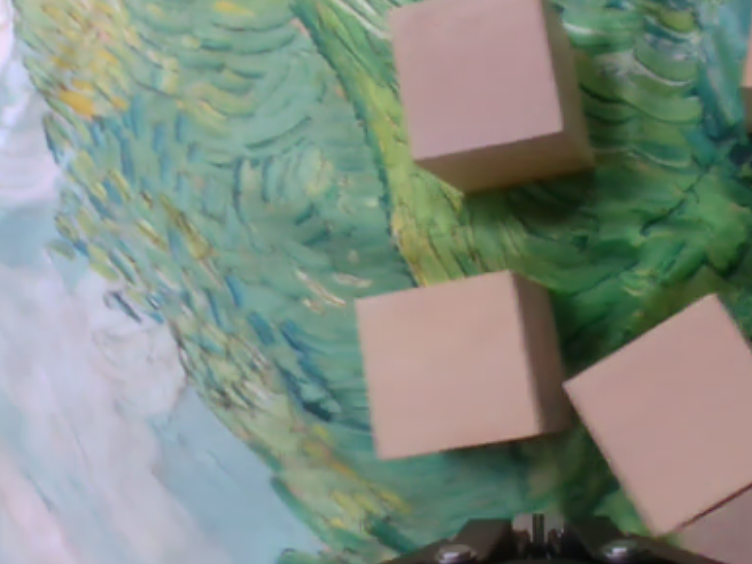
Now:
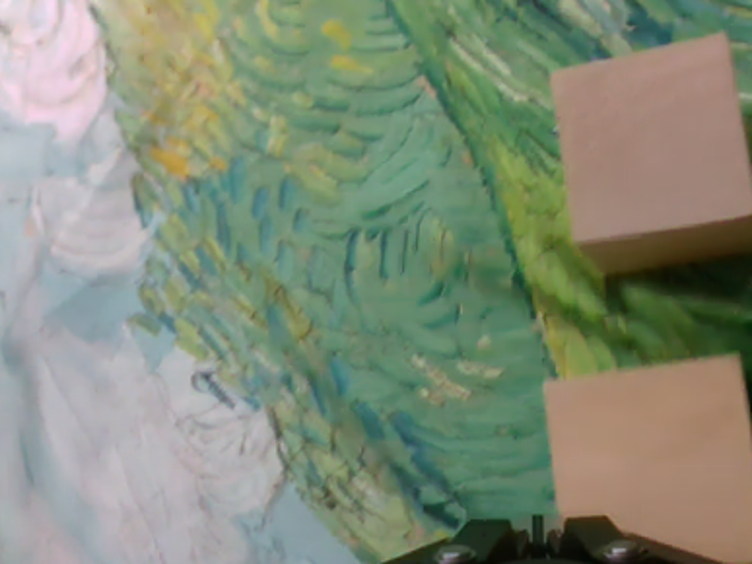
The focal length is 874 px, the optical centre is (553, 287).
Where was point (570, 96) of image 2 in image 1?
[403, 31]
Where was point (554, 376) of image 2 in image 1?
[415, 284]
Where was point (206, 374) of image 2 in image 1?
[116, 293]
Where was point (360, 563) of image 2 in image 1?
[255, 451]
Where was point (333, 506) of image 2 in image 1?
[228, 406]
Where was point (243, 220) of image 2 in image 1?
[145, 154]
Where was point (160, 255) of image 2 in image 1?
[72, 187]
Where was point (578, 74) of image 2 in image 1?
[409, 12]
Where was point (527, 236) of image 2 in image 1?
[397, 165]
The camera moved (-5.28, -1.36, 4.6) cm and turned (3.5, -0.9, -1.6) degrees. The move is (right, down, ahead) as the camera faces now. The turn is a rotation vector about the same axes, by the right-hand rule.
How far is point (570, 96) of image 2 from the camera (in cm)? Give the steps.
Match in image 1: (403, 31)
Lens distortion: small
With the camera's turn undone = (403, 31) rotated by (-3.5, 0.9, 1.6) degrees = (426, 85)
Shift in x = 426 − 570 = -144 px
Pixels from centre = 426 − 553 = -127 px
Depth = (focal length × move right − pixels from centre × move ahead) / shift = (874 × (-5.28) − (-127) × 4.6) / (-144) = (-4614.72 − (-584.2)) / (-144) = -4030.52 / (-144) = 28.0 cm
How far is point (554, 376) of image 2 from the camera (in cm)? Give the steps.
Match in image 1: (415, 284)
Lens distortion: small
With the camera's turn undone = (415, 284) rotated by (-3.5, 0.9, 1.6) degrees = (428, 334)
Shift in x = 428 − 554 = -126 px
Pixels from centre = 428 − 553 = -125 px
Depth = (focal length × move right − pixels from centre × move ahead) / shift = (874 × (-5.28) − (-125) × 4.6) / (-126) = (-4614.72 − (-575)) / (-126) = -4039.72 / (-126) = 32.1 cm
